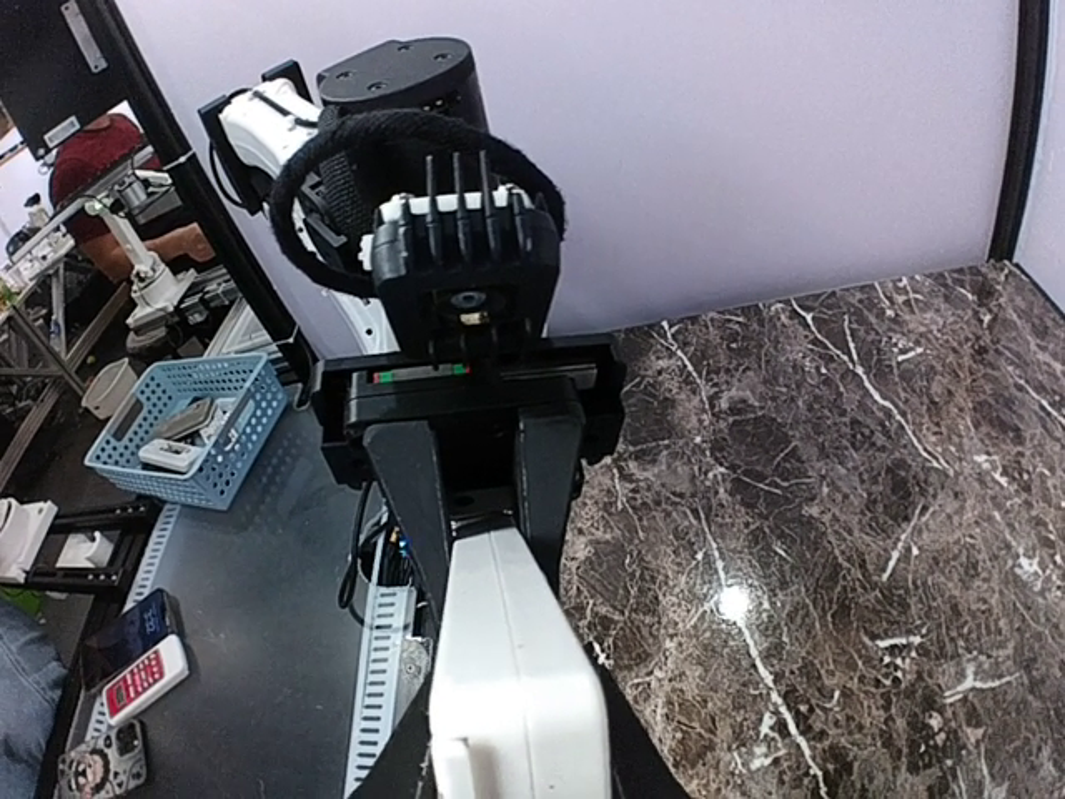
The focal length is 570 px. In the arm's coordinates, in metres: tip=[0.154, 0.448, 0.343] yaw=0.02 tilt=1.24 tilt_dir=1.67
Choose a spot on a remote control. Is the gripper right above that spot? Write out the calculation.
Remote control: at (508, 668)
Where the gripper would land: (519, 690)
Offset right in the image ≈ 0.007 m
Offset up in the image ≈ -0.007 m (measured in the arm's xy plane; from this camera angle, the point appears above the landing spot)
Image right, in the arm's axes = (cos(yaw), sin(yaw)) = (cos(0.02), sin(0.02)) = (1.000, 0.020)
Image up, in the arm's axes = (-sin(yaw), cos(yaw)) = (-0.020, 1.000)
Move = offset right × image right + offset up × image up = 0.007 × (1.000, 0.020) + (-0.007) × (-0.020, 1.000) = (0.007, -0.007) m
Goal = tip + move = (0.154, 0.448) + (0.007, -0.007) = (0.161, 0.441) m
Distance to move = √(0.007² + (-0.007)²) = 0.010 m
Lined up (within 0.02 m)? 0.010 < 0.02, so yes
